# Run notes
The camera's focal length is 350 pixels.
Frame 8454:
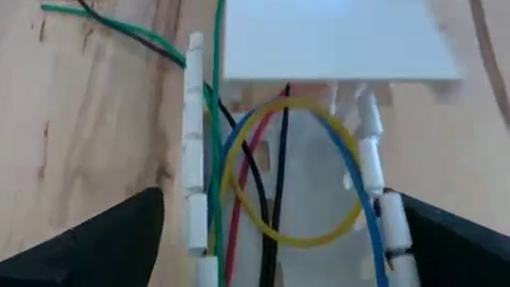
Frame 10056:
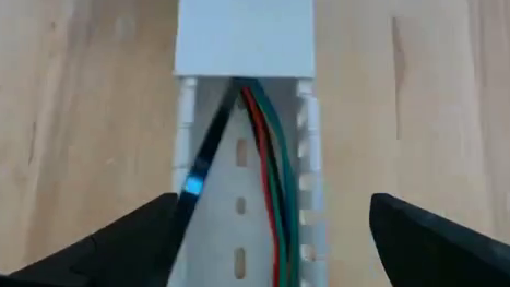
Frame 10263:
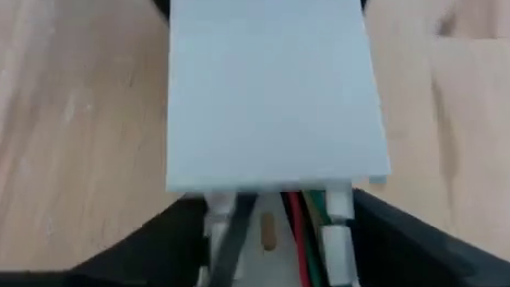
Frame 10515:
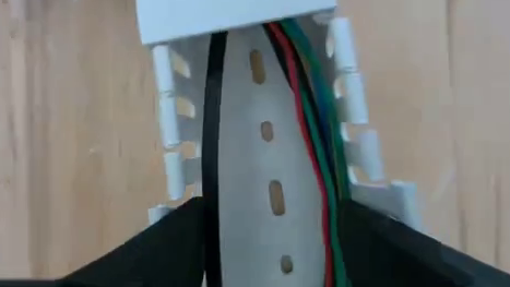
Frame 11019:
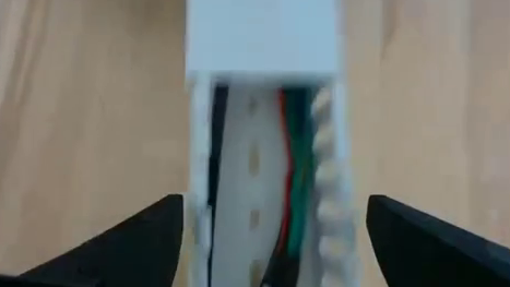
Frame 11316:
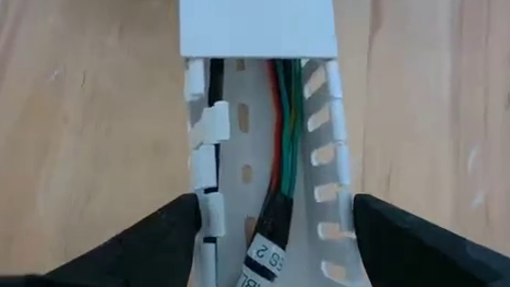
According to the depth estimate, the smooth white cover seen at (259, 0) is 108 millimetres from the camera.
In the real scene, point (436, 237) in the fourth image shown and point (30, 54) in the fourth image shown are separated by 191 millimetres, point to point.
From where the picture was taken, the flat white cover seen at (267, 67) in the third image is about 85 millimetres away.
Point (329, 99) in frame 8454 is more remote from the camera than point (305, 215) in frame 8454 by 23 millimetres.
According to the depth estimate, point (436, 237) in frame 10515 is 146 millimetres from the camera.
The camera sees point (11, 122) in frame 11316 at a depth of 143 millimetres.
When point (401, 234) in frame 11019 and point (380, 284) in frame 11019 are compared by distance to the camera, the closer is point (401, 234) in frame 11019.
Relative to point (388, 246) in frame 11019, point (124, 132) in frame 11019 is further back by 60 millimetres.
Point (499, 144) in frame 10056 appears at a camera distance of 203 millimetres.
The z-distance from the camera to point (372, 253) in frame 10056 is 91 millimetres.
